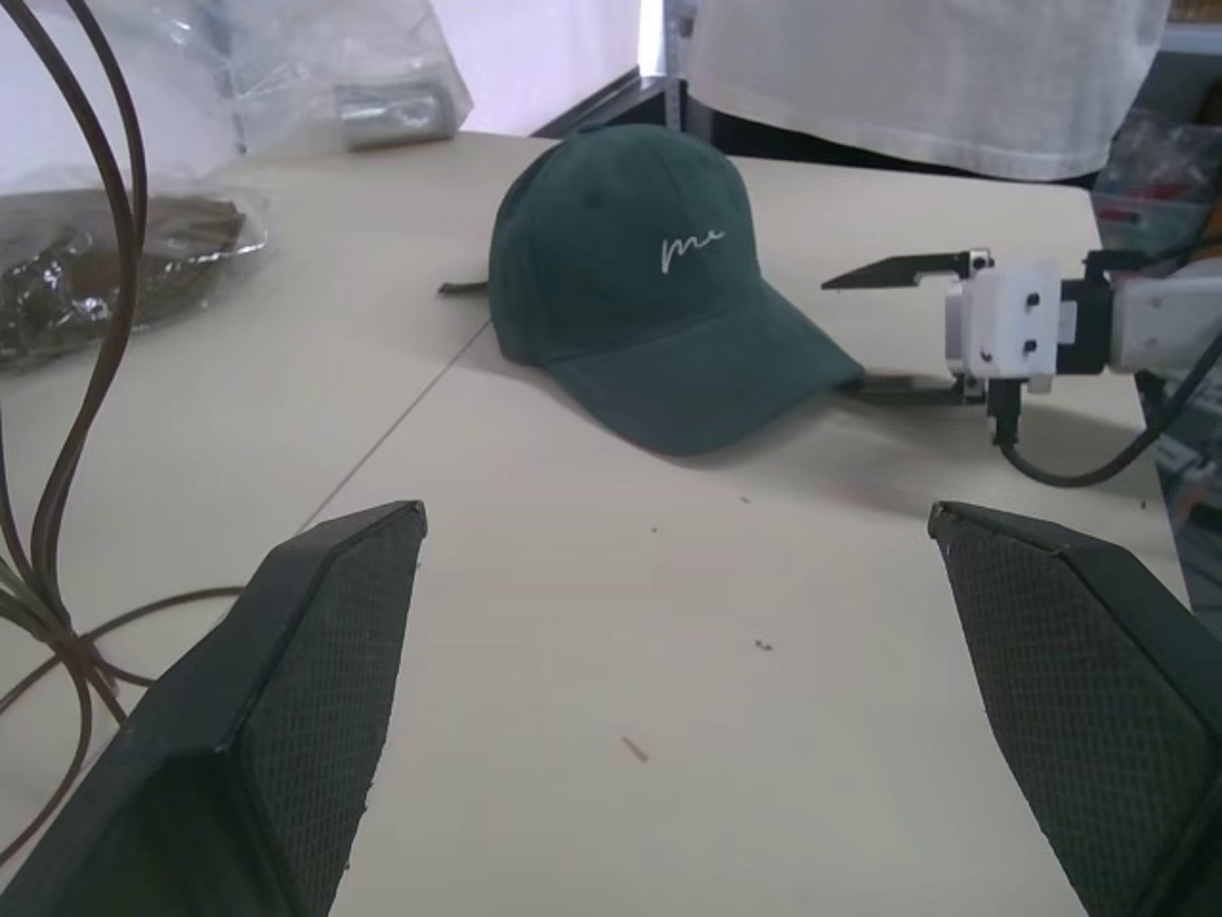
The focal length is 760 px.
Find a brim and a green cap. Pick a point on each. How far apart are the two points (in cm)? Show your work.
Brim: pixel (684, 392), depth: about 39.5 cm
Green cap: pixel (631, 287), depth: about 40.8 cm
Gap across the image: about 6.4 cm
Depth gap = 40.8 - 39.5 = 1.3 cm
Total distance = sqrt(gap across the image^2 + depth gap^2) = sqrt(6.4^2 + 1.3^2) = 6.5 cm
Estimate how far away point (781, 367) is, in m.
0.40
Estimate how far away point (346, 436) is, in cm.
40.7
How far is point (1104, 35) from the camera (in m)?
0.61
